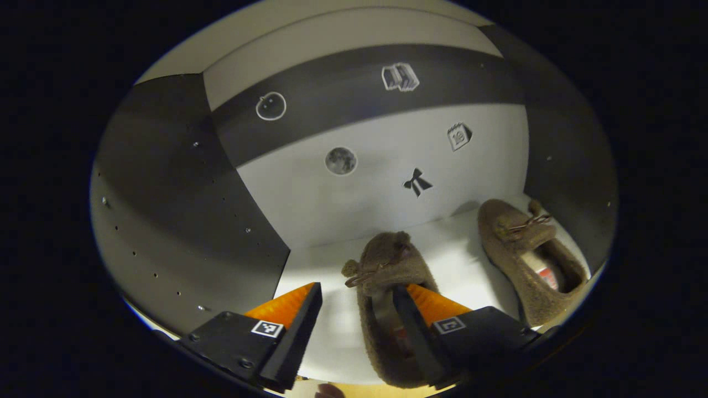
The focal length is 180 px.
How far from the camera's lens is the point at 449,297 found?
0.513 feet

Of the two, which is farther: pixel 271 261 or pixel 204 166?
pixel 271 261

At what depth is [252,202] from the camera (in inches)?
9.85

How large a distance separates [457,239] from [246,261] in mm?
307

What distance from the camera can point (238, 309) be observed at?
0.143 meters

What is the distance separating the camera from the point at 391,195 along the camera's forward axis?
248mm

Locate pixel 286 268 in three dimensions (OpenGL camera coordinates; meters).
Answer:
(-0.119, -0.136, -0.275)

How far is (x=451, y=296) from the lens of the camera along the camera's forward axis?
0.512 ft

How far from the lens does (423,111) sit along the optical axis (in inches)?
7.15

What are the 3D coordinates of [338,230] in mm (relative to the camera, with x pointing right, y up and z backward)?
(-25, -55, -284)

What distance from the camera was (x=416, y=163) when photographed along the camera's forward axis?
0.726 feet

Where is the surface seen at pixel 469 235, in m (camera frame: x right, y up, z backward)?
(0.179, -0.060, -0.225)

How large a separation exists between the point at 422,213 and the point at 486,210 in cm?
10.4

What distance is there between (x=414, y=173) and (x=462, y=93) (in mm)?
154

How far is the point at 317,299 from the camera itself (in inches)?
4.89

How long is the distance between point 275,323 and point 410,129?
0.816ft

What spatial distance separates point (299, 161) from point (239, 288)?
0.208 m

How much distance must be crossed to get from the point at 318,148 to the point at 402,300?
0.205 metres

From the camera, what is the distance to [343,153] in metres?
0.215

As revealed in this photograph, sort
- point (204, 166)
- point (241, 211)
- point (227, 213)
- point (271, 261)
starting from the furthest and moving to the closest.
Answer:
point (271, 261)
point (241, 211)
point (227, 213)
point (204, 166)

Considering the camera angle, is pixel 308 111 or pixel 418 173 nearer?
pixel 308 111

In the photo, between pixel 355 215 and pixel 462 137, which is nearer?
pixel 462 137

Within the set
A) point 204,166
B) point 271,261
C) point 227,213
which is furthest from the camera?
point 271,261
